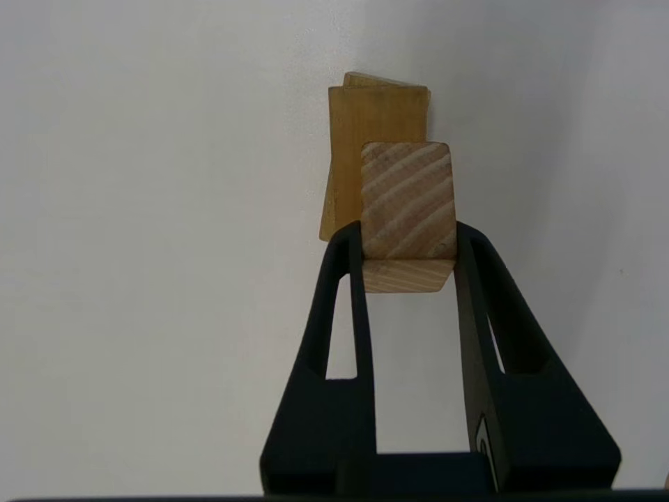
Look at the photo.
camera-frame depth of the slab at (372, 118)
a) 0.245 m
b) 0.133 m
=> b) 0.133 m
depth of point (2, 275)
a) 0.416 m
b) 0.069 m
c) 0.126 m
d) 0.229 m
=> d) 0.229 m
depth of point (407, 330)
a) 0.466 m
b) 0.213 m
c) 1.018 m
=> b) 0.213 m
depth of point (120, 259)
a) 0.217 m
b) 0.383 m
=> a) 0.217 m
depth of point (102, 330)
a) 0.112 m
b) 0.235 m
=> b) 0.235 m
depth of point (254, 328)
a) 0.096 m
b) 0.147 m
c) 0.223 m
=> c) 0.223 m
